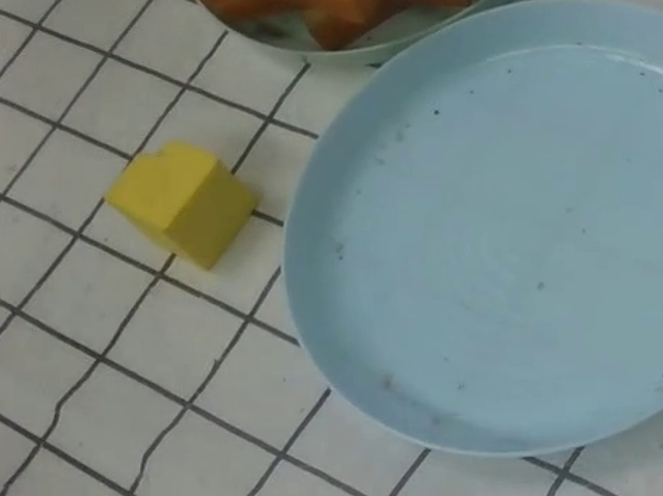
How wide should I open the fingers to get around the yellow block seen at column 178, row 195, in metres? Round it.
Somewhere near 0.05 m.
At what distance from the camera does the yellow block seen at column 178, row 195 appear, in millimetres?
485 mm or so.
